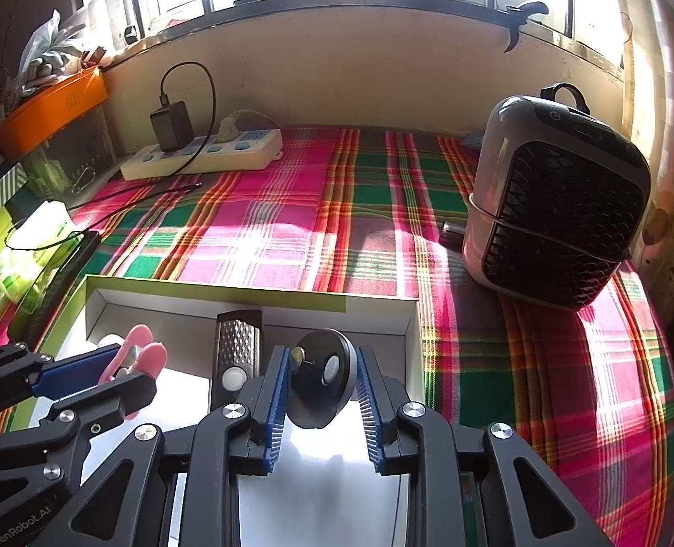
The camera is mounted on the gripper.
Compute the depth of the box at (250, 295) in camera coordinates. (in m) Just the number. 0.159
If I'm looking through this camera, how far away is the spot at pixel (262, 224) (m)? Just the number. 0.249
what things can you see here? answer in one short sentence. there's a plaid tablecloth, an open box, robot grippers, a black round object, a power strip with a plug, an orange container and a dark boxy device with a handle.
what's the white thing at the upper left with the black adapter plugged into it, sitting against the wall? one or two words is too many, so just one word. powerstrip
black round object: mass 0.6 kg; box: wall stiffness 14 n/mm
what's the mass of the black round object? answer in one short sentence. the black round object has a mass of 0.6 kg.
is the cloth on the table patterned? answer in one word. yes
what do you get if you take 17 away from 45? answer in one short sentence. 45 minus 17 is 28.
